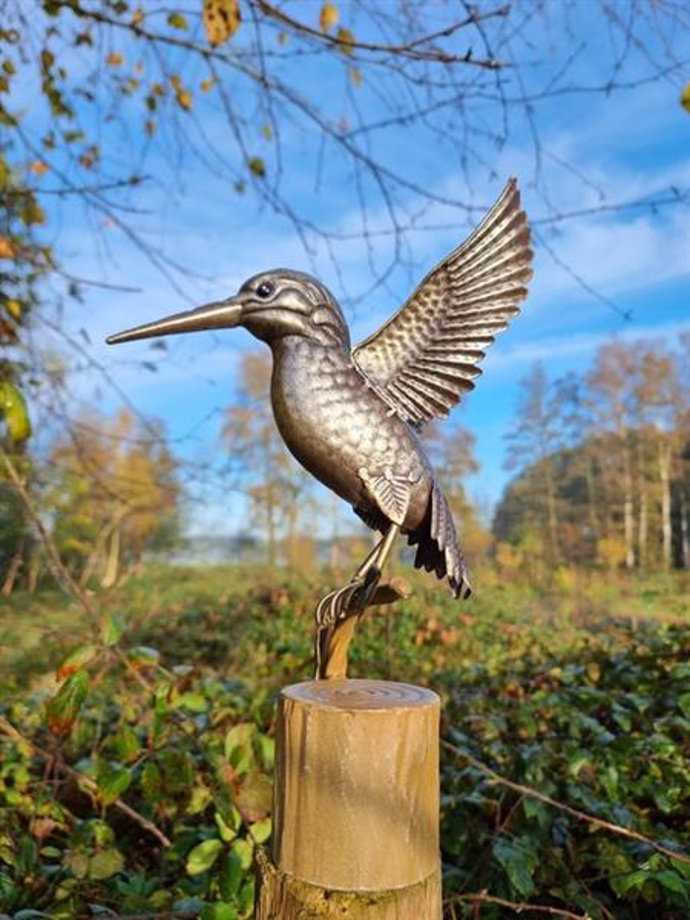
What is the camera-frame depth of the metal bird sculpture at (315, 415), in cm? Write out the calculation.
Edges: (113, 344), (515, 179)
Physical size across the view ≈ 24.9 cm
Size in the image = √((515 − 113)² + (344 − 179)²) = 435 px
Focal length ≈ 670 px
Distance from the camera = focal length × physical size ÷ size in the image = 670 × 24.9 ÷ 435 = 38.4 cm
